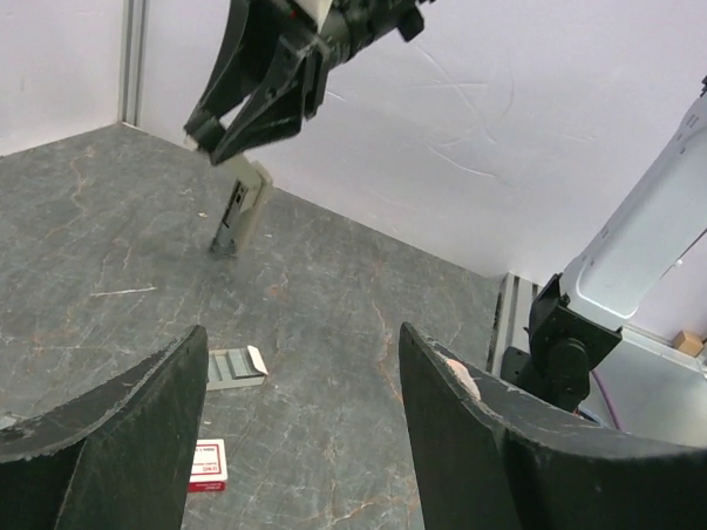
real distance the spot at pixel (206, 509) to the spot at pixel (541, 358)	33 cm.
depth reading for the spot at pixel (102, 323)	48 cm.
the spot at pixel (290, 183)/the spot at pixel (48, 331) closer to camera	The spot at pixel (48, 331).
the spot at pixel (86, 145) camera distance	76 cm.
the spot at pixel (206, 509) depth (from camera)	36 cm.
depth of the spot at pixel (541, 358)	50 cm.
